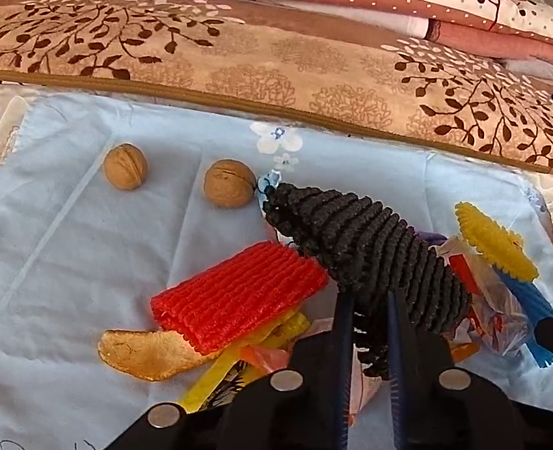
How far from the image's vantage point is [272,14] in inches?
22.85

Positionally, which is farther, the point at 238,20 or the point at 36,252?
the point at 238,20

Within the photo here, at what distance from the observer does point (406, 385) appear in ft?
0.258

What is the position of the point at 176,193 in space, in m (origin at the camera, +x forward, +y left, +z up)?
(0.303, 0.078, 0.023)

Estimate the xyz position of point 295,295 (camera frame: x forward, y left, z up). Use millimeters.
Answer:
(214, -10, -38)

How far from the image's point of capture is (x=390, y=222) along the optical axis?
16.0 centimetres

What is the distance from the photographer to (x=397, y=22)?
0.617 metres

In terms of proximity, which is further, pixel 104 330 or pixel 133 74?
pixel 133 74

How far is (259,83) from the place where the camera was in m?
0.453

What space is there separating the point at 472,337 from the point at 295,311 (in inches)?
4.52

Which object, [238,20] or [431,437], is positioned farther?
[238,20]

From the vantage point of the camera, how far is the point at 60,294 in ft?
0.735

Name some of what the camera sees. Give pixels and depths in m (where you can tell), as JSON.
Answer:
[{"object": "blue cloth", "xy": [43, 292], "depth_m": 0.222}, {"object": "black foam net", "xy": [368, 253]}]

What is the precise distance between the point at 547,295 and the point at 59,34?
2.110ft

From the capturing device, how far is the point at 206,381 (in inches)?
7.08

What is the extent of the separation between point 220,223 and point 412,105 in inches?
12.70

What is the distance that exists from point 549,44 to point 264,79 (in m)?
0.599

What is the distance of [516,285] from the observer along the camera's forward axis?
0.200 metres
